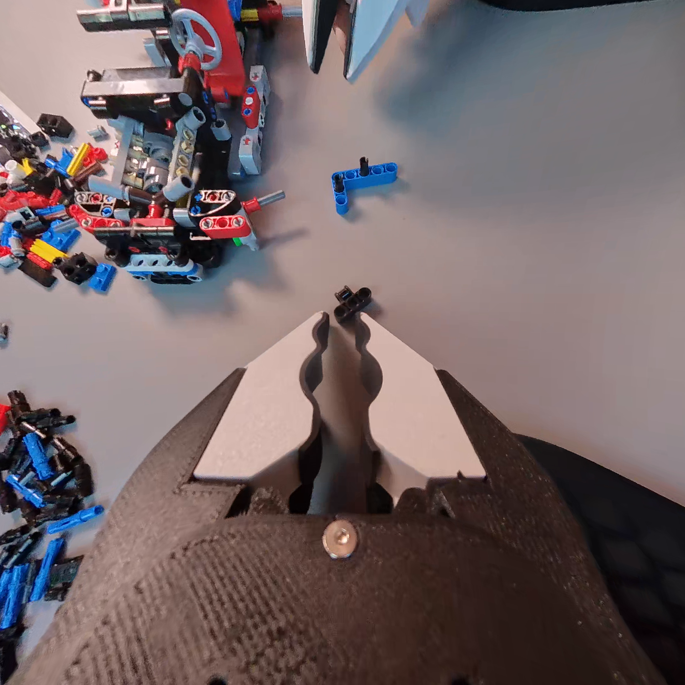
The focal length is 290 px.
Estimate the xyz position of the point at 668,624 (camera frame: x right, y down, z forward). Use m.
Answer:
(0.115, 0.100, 0.101)

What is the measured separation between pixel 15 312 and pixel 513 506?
26.0 centimetres

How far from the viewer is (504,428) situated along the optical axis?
0.075 meters

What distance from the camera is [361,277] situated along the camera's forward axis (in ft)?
0.533

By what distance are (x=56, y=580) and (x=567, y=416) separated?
0.247 meters

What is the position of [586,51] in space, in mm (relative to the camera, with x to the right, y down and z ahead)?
(159, -190, 188)

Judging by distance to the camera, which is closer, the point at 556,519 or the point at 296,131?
the point at 556,519

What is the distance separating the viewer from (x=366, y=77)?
0.195 metres

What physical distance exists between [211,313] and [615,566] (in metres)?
0.210

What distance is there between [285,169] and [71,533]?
229mm

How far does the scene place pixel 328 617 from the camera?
42 mm

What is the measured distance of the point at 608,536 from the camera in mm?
110

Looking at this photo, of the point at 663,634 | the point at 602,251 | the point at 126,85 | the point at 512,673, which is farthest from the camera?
the point at 602,251

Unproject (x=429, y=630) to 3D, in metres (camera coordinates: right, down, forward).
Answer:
(0.012, 0.041, 0.041)

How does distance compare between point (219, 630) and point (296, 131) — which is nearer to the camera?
point (219, 630)

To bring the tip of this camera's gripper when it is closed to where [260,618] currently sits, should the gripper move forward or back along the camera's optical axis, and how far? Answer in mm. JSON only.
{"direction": "back", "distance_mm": 111}

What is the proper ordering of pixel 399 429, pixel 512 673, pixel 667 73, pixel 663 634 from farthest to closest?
pixel 667 73
pixel 663 634
pixel 399 429
pixel 512 673

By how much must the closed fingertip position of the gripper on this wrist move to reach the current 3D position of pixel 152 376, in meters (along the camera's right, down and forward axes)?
(-0.103, 0.033, 0.004)

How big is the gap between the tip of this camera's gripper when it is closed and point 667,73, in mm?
256

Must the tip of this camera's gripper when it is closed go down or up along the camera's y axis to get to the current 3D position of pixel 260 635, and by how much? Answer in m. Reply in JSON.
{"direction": "down", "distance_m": 0.055}

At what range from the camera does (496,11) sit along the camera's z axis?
0.658 ft

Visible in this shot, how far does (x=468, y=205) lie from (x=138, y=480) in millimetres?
193

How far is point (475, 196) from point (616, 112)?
0.104 meters

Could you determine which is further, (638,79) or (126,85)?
(638,79)

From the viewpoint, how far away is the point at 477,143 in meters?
0.177

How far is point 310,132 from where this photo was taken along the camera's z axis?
0.616ft

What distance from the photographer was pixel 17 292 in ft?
0.569
